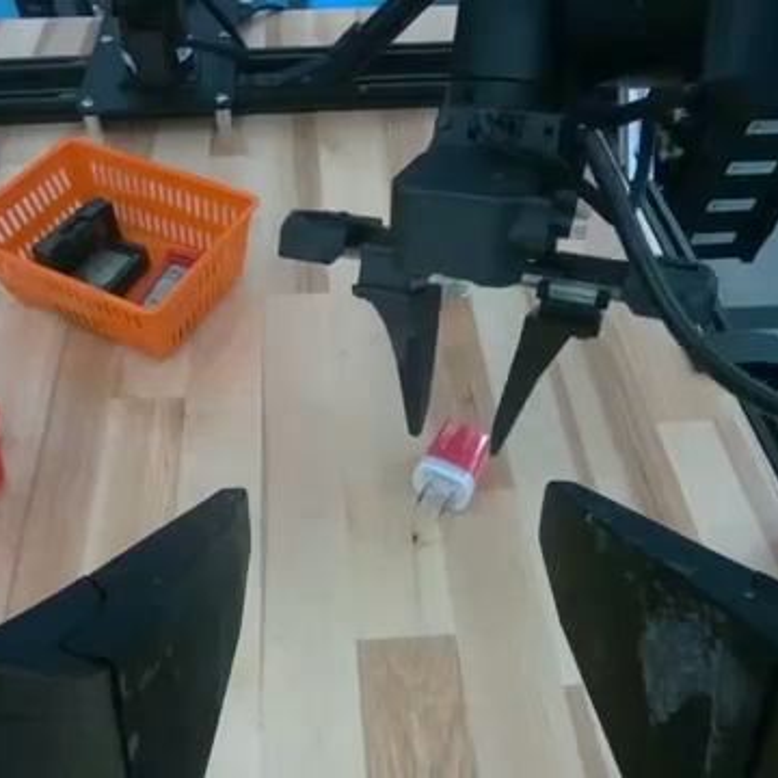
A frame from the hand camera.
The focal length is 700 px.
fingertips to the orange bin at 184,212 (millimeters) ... 392
